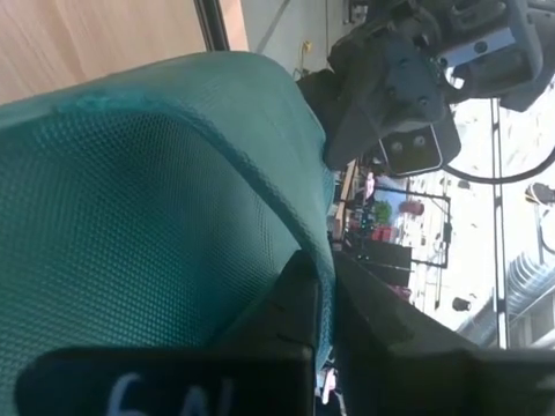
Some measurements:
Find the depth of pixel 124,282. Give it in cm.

The depth is 9.2 cm.

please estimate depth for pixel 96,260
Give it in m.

That's 0.088 m.

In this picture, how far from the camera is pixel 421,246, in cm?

396.3 cm.

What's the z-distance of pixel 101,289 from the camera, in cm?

8.8 cm from the camera.

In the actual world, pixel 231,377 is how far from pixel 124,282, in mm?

Straight line: 67 mm.

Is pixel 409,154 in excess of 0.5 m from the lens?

no

